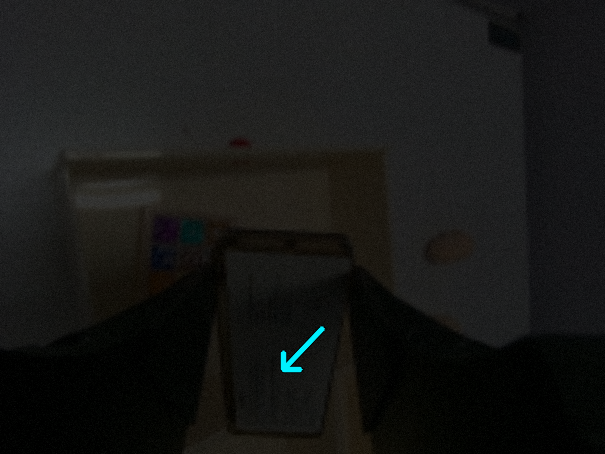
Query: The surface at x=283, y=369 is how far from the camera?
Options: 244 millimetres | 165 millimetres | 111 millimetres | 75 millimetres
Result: 165 millimetres
